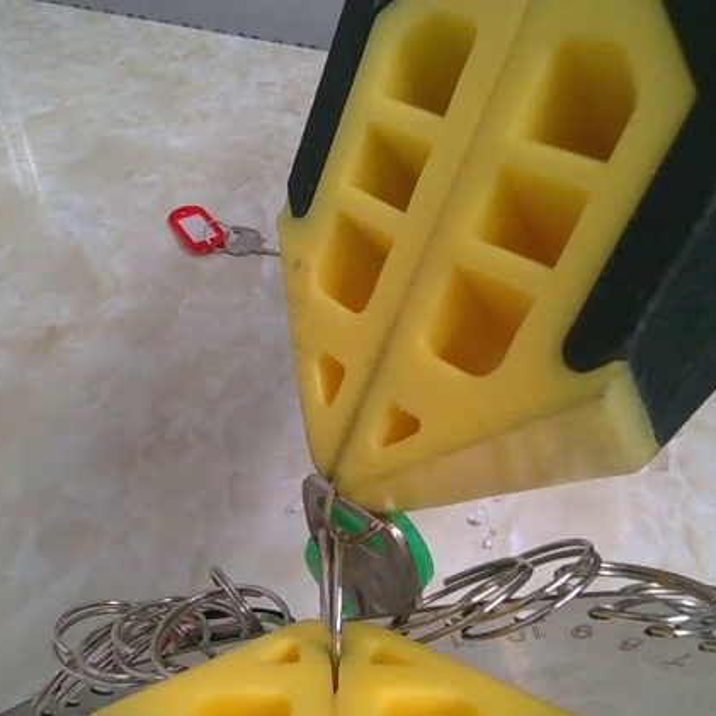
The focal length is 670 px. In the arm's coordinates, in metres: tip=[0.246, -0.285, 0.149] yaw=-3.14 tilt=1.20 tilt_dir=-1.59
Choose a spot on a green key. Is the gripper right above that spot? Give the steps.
Green key: at (398, 541)
Going straight down, the gripper lands: below the image
Offset right in the image ≈ 0.009 m
Offset up in the image ≈ 0.015 m
Image right, in the arm's axes = (cos(yaw), sin(yaw)) = (cos(-3.14), sin(-3.14)) = (-1.000, -0.002)
Image up, in the arm's axes = (-sin(yaw), cos(yaw)) = (0.002, -1.000)
Move = offset right · image right + offset up · image up = 0.009 · (-1.000, -0.002) + 0.015 · (0.002, -1.000) = (-0.009, -0.015) m
New position = tip + move = (0.246, -0.285) + (-0.009, -0.015) = (0.237, -0.300) m
Distance to move = √((-0.009)² + (-0.015)²) = 0.017 m
Lined up (within 0.02 m)? 0.017 < 0.02, so yes
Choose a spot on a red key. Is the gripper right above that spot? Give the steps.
Red key: at (199, 225)
Going straight down, the gripper lands: below the image
Offset right in the image ≈ -0.073 m
Offset up in the image ≈ 0.303 m
Image right, in the arm's axes = (cos(yaw), sin(yaw)) = (cos(-3.14), sin(-3.14)) = (-1.000, -0.002)
Image up, in the arm's axes = (-sin(yaw), cos(yaw)) = (0.002, -1.000)
Move = offset right · image right + offset up · image up = -0.073 · (-1.000, -0.002) + 0.303 · (0.002, -1.000) = (0.074, -0.303) m
New position = tip + move = (0.246, -0.285) + (0.074, -0.303) = (0.320, -0.588) m
Distance to move = √(0.074² + (-0.303)²) = 0.312 m
Lined up (within 0.02 m)? 0.312 ≥ 0.02, so no
